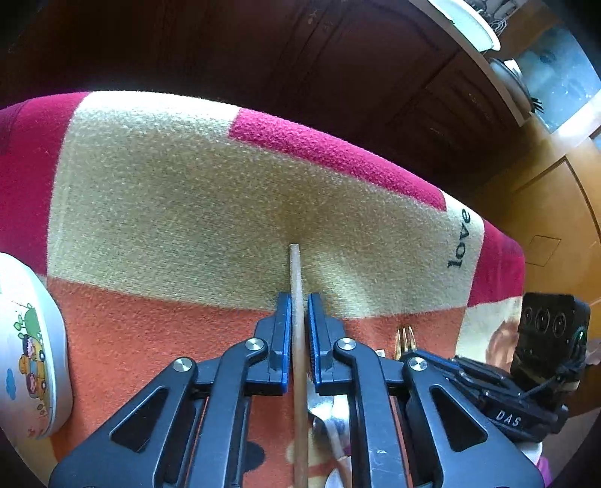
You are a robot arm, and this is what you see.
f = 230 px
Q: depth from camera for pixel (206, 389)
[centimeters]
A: 6.5 centimeters.
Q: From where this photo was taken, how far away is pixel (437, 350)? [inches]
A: 6.7 inches.
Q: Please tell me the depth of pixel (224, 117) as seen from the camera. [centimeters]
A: 9.6 centimeters.
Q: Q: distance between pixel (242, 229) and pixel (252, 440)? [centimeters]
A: 11.7 centimeters.
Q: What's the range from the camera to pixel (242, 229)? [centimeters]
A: 11.1 centimeters.
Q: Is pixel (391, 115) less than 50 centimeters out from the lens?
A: No.
